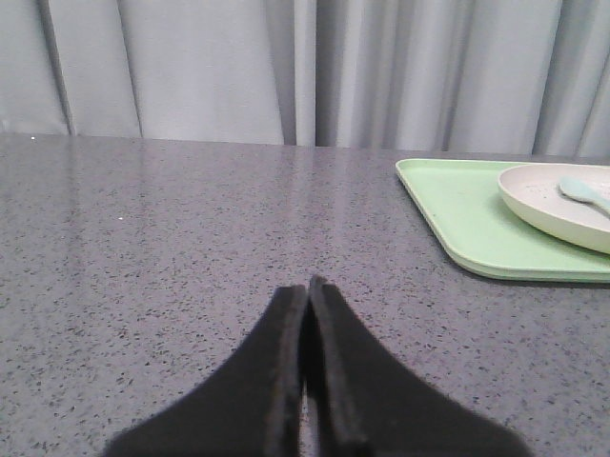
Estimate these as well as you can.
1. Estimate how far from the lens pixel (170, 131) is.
648 millimeters
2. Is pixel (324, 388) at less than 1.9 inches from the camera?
No
